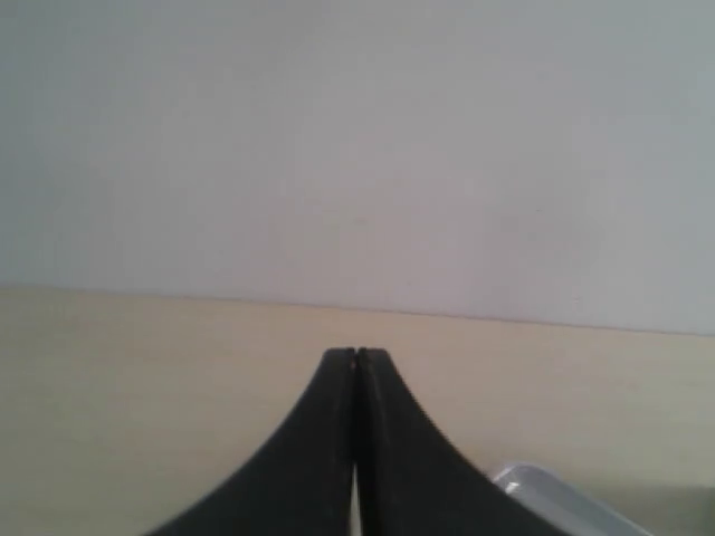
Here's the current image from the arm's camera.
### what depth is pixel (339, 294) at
~69.3 cm

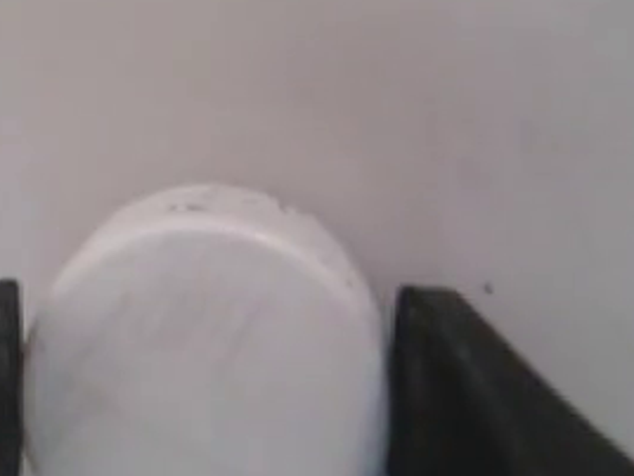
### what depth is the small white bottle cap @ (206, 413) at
~10.9 cm

